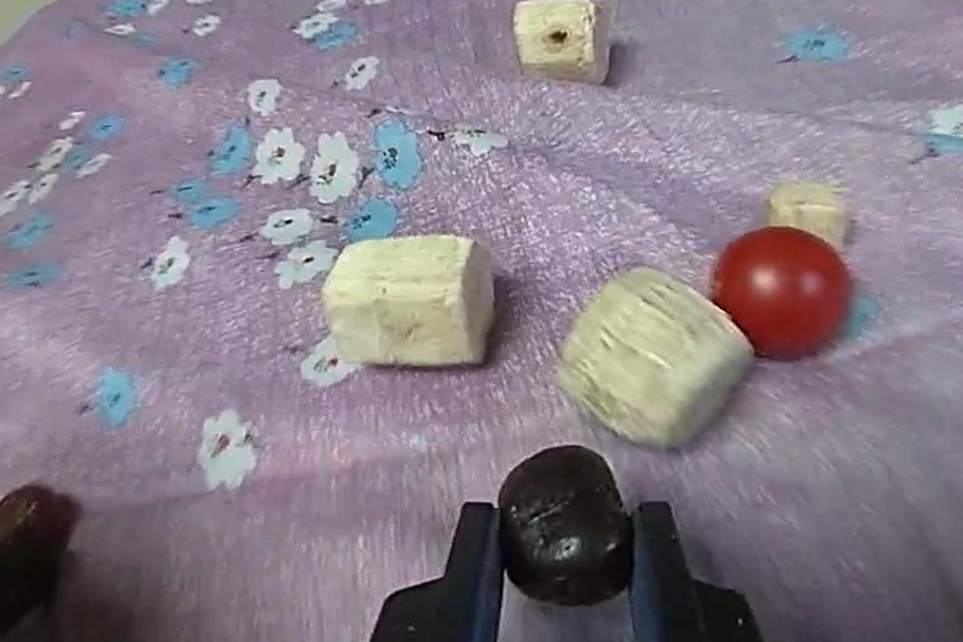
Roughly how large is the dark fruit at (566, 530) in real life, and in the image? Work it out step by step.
True size: about 2.5 cm
Edges: (562, 446), (570, 607)
Apparent size = sqrt((570 - 562)^2 + (607 - 446)^2) = 161 px
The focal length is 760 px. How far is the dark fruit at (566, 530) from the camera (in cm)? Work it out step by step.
Depth = focal length * true size / apparent size = 760 * 2.5 / 161 = 11.8 cm
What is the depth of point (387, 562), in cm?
14.4
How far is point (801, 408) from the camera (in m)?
0.153
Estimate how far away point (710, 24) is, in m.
0.261
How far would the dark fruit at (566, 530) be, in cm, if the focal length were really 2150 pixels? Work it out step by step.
Depth = focal length * true size / apparent size = 2150 * 2.5 / 161 = 33.4 cm
